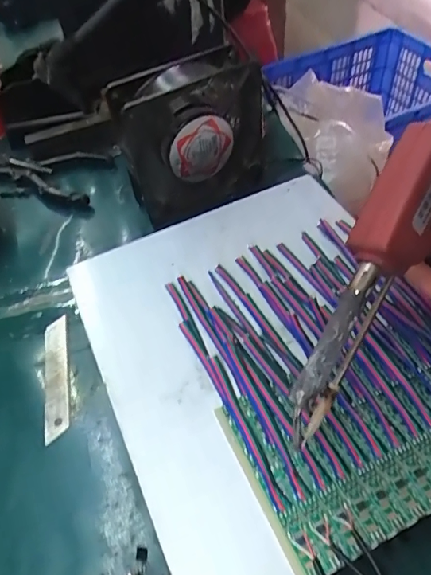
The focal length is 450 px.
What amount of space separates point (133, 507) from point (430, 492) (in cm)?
16.8

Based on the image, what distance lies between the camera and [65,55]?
0.518m

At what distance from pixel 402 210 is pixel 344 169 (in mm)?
508

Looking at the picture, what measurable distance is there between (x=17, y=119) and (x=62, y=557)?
0.430 m

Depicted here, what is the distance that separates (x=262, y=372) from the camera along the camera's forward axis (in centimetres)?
28.1

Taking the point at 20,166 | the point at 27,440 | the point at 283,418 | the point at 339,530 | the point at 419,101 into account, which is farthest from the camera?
the point at 419,101

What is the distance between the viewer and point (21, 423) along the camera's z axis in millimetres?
318

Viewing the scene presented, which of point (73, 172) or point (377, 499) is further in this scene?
point (73, 172)

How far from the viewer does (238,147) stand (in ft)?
1.386

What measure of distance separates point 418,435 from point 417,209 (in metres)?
0.125

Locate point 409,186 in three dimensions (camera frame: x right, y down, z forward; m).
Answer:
(0.098, -0.051, 0.230)

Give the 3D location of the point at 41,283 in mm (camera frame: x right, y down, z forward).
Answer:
(-149, -4, 390)

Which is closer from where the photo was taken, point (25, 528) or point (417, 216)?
point (417, 216)

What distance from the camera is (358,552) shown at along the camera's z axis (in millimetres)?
222

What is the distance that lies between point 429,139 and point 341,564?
0.215 m

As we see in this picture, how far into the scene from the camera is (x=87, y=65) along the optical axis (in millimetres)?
560

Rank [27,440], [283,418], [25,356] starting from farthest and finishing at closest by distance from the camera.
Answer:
[25,356], [27,440], [283,418]

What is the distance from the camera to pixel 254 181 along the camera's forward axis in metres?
0.452

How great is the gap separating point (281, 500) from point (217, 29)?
0.553m

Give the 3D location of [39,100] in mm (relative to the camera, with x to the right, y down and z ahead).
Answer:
(-189, -200, 488)

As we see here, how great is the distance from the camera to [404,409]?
263 millimetres

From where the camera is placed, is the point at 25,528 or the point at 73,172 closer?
the point at 25,528

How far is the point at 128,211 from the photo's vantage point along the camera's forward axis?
0.448 m
